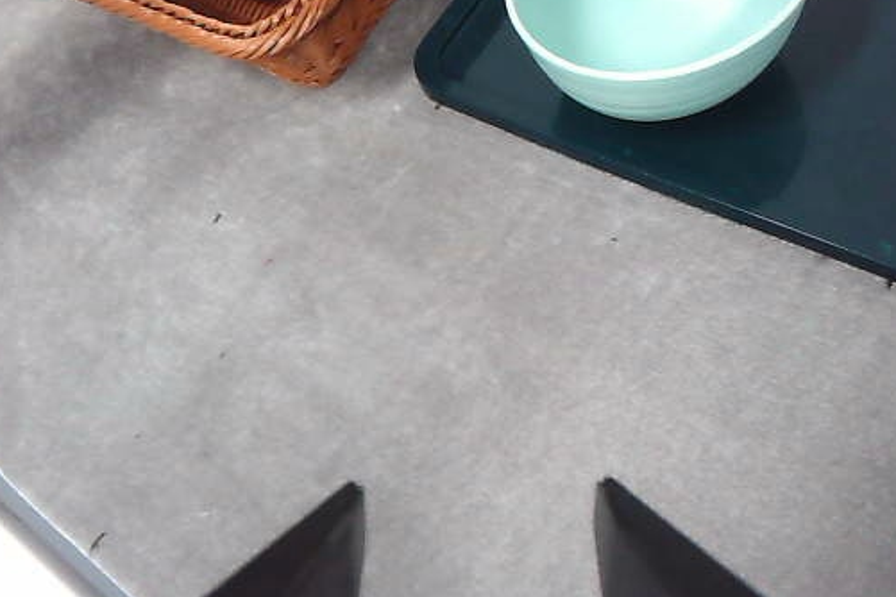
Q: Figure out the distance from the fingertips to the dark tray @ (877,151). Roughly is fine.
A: around 0.26 m
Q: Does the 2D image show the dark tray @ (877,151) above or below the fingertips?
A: above
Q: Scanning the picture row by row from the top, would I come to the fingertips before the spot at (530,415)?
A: no
